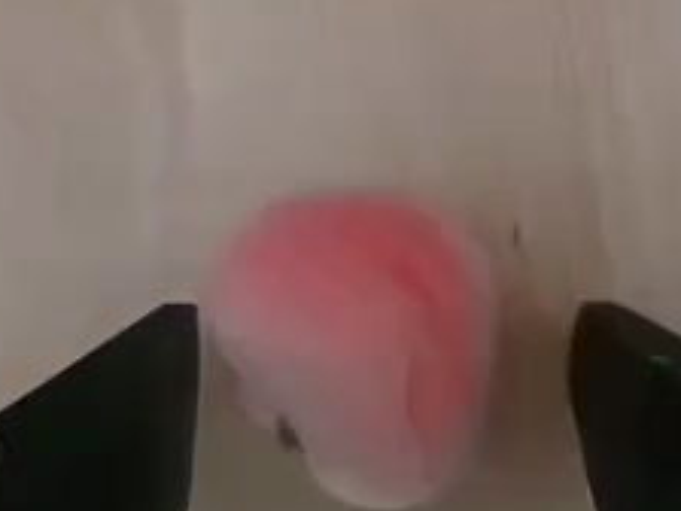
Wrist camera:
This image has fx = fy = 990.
**Question:** distance camera the spot at (582, 503)
**Answer:** Approx. 11.2cm

**Question:** Depth estimate for the spot at (232, 472), please.
**Answer:** Approx. 11.6cm

**Question:** Which one is more distant from the lens: the spot at (302, 92) or the small pink-red toy fruit near (360, 351)?
**Answer:** The spot at (302, 92)

**Question:** I need the actual distance from the spot at (302, 92) to the small pink-red toy fruit near (360, 351), not the on-screen one.
**Answer:** Approx. 3.6cm

**Question:** Depth of the spot at (421, 117) from the viewer?
**Answer:** Approx. 11.7cm

**Question:** distance camera the spot at (129, 71)
**Answer:** Approx. 12.1cm

